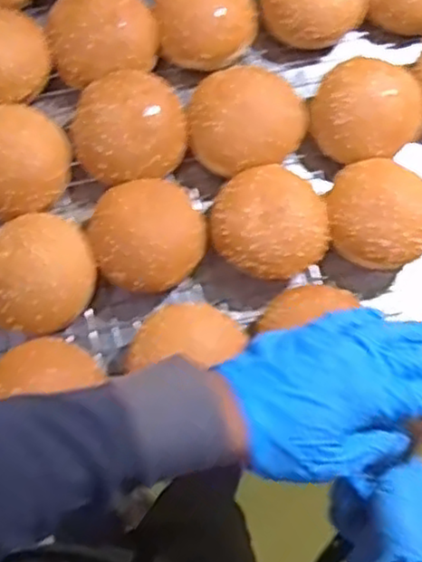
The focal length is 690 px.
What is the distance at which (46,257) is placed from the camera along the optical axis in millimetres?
534

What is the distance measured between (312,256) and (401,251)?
0.239 feet

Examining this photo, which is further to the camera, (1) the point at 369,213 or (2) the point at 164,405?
(1) the point at 369,213

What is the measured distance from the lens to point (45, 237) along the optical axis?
1.774ft

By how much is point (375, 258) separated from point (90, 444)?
0.315 m

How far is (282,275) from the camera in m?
0.568

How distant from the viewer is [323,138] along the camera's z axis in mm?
615

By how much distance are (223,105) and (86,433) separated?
333 millimetres

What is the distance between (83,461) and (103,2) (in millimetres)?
414

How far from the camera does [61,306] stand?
54.1 cm

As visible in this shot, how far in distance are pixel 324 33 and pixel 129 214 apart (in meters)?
0.269

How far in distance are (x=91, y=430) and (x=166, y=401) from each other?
0.041m

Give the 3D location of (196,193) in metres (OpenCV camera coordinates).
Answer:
(-0.015, -0.081, 0.623)

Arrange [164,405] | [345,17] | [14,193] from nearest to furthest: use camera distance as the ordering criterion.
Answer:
[164,405] → [14,193] → [345,17]

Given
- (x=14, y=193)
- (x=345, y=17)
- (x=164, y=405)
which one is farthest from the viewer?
(x=345, y=17)

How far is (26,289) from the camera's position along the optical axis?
0.527m

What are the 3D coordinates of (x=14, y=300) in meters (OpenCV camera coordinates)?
(-0.154, 0.015, 0.531)

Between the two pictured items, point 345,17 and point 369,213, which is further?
point 345,17

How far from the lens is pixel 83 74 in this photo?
1.958ft

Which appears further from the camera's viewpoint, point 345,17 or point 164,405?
point 345,17

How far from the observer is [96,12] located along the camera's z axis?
0.586m

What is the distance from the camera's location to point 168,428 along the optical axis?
37.2 centimetres

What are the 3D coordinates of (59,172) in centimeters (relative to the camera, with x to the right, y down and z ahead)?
(-13.1, -9.4, 57.6)
